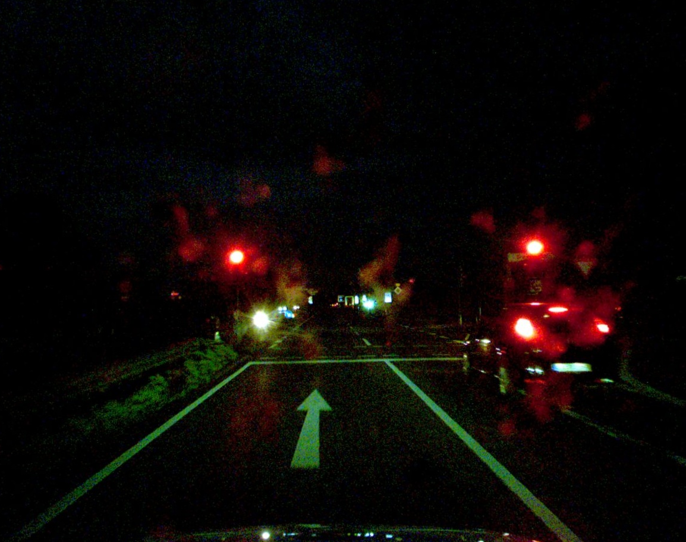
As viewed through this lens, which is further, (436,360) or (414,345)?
(414,345)

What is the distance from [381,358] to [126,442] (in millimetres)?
9858

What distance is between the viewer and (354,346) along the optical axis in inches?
779

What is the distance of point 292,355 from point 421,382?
686 centimetres

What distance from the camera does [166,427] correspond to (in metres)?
6.95

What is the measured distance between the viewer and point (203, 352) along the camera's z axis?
12.3 m

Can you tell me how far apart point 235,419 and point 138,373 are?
9.84 ft

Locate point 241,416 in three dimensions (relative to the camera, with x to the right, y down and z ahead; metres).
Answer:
(-1.36, 1.92, 7.61)

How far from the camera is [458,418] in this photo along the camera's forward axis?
24.2 ft

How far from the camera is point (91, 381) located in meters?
7.27

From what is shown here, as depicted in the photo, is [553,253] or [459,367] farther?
[553,253]

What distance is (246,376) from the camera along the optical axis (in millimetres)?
11846

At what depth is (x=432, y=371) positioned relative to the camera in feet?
41.4

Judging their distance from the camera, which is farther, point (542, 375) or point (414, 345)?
point (414, 345)

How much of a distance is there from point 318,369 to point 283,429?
6228mm

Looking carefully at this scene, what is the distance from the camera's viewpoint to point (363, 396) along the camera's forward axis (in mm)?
9220

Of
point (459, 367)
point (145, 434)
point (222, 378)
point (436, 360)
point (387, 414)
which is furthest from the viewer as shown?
point (436, 360)

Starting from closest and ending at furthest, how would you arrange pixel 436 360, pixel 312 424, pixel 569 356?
pixel 312 424
pixel 569 356
pixel 436 360

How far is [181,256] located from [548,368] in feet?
135

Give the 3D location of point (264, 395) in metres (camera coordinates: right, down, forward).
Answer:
(-1.29, 2.03, 9.41)

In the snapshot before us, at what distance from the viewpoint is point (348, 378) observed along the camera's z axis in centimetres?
1153

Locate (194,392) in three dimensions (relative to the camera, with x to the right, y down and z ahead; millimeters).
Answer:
(-2534, 2051, 9636)

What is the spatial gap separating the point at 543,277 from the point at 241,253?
10.9 m
